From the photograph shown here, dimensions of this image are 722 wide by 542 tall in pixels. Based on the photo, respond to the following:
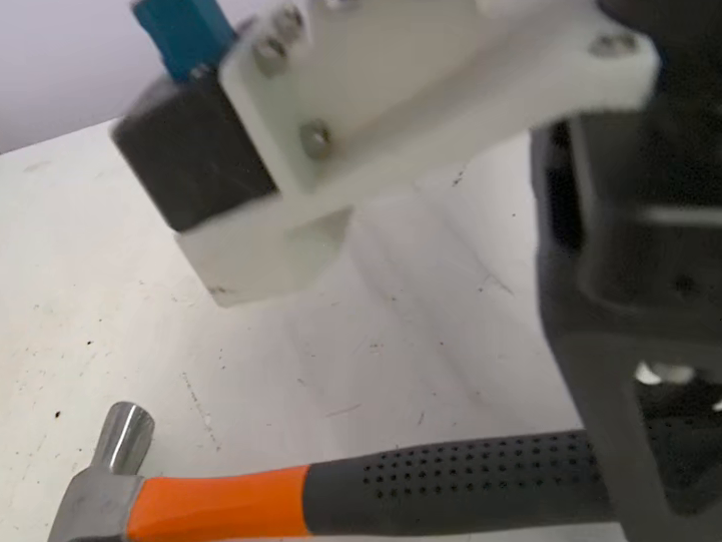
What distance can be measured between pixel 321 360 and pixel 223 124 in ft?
0.604

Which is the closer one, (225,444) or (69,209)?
(225,444)

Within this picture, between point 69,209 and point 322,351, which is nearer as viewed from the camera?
point 322,351

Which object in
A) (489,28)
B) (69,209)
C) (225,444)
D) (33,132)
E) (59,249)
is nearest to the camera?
(489,28)

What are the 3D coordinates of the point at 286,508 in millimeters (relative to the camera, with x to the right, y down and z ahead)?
(-24, 69, 208)

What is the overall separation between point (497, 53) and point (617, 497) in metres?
0.090

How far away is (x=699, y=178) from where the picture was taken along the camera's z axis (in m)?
0.095

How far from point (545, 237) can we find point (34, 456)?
0.268 meters

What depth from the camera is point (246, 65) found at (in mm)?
119

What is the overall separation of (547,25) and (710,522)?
3.92 inches

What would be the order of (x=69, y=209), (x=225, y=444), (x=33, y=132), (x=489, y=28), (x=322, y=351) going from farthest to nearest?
(x=33, y=132)
(x=69, y=209)
(x=322, y=351)
(x=225, y=444)
(x=489, y=28)

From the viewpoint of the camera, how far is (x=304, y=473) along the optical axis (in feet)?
0.692

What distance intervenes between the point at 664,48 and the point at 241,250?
76 mm

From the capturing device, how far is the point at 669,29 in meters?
0.106

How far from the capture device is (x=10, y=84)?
670mm

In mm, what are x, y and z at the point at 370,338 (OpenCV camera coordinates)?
(1, 28, 299)

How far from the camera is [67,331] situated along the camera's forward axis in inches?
14.50

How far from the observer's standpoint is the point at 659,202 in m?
0.091

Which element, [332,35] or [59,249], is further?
[59,249]

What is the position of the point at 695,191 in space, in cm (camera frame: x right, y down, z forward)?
(3.8, -0.8, 9.2)

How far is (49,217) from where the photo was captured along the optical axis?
0.493 m

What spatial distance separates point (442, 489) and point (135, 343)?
20.9 centimetres

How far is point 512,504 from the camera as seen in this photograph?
0.182 metres
